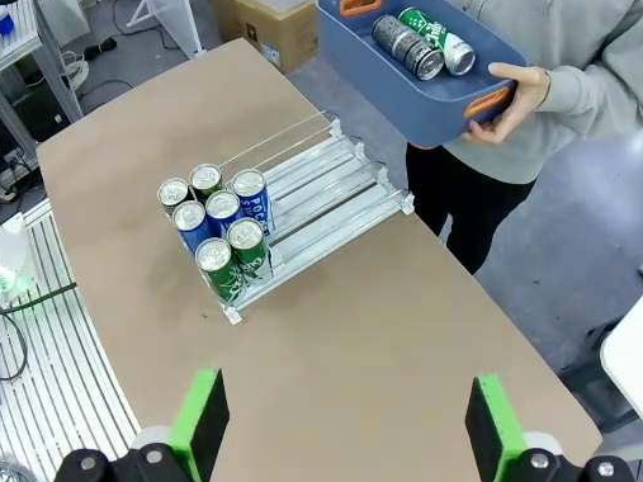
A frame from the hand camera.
[request] Judge whether the spot at column 336, row 449 lies more than 91 centimeters away from the camera.
[reply] No
[request] the spot at column 245, row 230 further from lens than the dispenser @ column 321, row 188
[reply] No
[request] From the camera, how far is the spot at column 393, row 330? Give it in cm. Leave out the unit.
[reply] 71.2
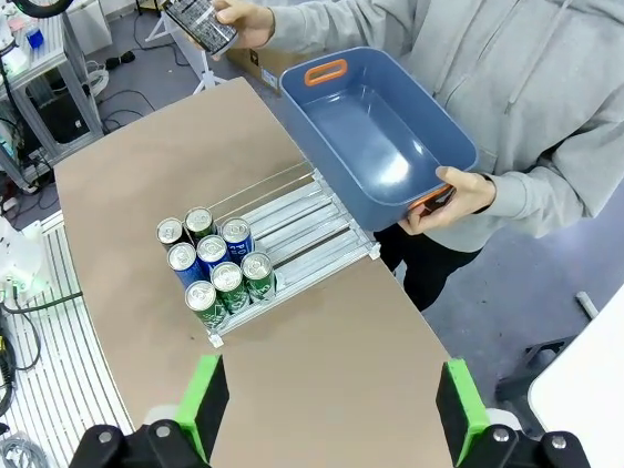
[request] Judge whether the bin @ column 376, row 135 lies more than 200 centimeters away from the camera.
[reply] No
[request] the dispenser @ column 305, row 227 further from lens than the cans @ column 216, row 271
[reply] Yes
[request] From the camera, how far is the spot at column 50, row 40? Give it in cm. Leave out the unit.
[reply] 149.1
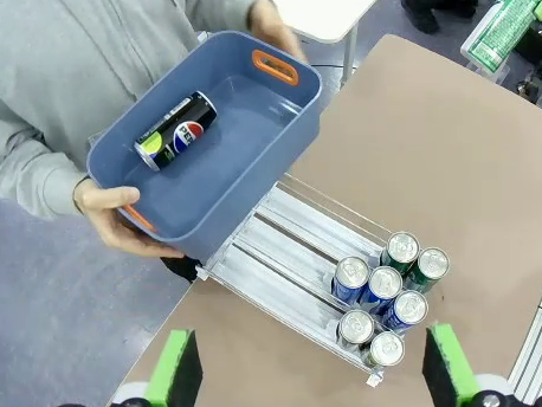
[request] Judge whether the bin @ column 252, row 188 lies more than 100 centimeters away from the camera.
[reply] No
[request] the dispenser @ column 288, row 260 further from lens than the spot at column 295, row 26
[reply] No
[request] From the camera, how far is the spot at column 369, row 240? Give it in cm. Leave out the unit.
[reply] 78.6
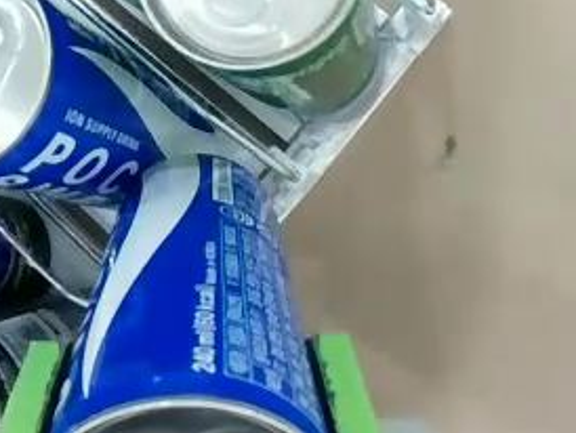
[request] Judge whether the spot at column 22, row 257 lies more than 20 centimeters away from the camera.
[reply] Yes
[request] the spot at column 404, row 339 further from lens than the blue-and-white POCARI can @ column 186, row 354
[reply] Yes
[request] From the camera, how far is the spot at column 423, row 232? Give it in cm. Leave out the unit.
[reply] 29.8
